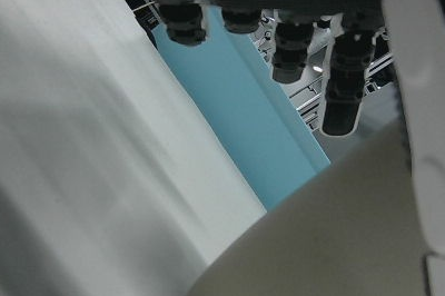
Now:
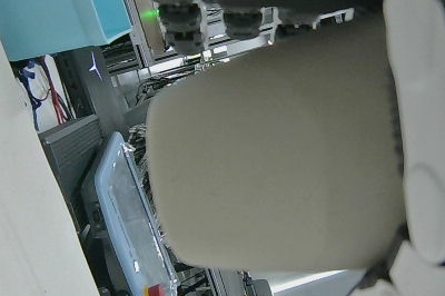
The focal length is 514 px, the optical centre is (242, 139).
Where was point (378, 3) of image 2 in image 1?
on the gripper
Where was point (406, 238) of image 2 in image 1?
on the gripper
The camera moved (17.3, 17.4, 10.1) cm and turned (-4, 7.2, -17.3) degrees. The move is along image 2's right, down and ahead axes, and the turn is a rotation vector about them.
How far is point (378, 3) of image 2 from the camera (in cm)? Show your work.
Match in image 1: it moves with the camera, so can't triangulate
Depth by eye ≈ 9.7 cm
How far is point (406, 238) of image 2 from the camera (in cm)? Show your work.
Match in image 1: it moves with the camera, so can't triangulate
Depth by eye ≈ 9.3 cm
